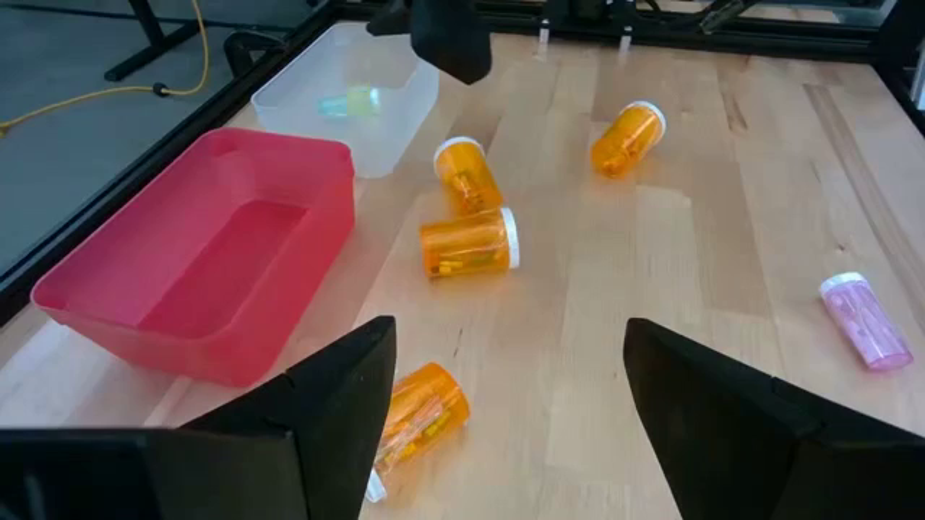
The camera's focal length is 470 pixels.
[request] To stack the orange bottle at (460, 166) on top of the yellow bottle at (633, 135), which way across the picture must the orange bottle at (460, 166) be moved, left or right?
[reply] right
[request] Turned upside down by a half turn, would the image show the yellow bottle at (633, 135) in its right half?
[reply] no
